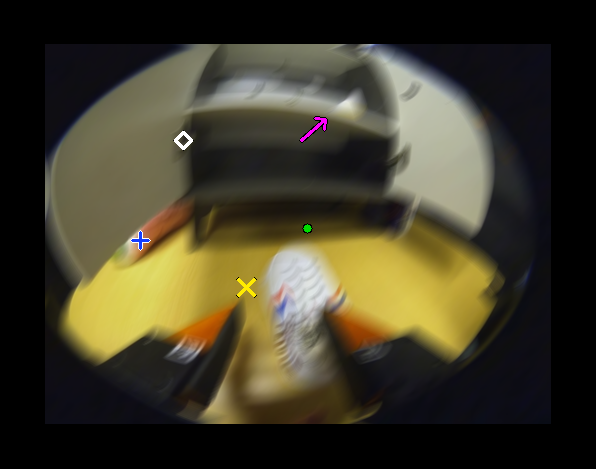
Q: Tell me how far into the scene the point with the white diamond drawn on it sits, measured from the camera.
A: 17.6 centimeters.
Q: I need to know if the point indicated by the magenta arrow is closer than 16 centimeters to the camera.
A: No.
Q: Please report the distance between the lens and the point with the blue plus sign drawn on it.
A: 24.1 centimeters.
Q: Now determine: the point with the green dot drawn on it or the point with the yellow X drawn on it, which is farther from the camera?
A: The point with the green dot drawn on it.
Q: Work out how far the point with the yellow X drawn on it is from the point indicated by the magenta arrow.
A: 40.5 centimeters.
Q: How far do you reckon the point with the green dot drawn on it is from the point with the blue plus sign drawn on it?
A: 40.0 centimeters.
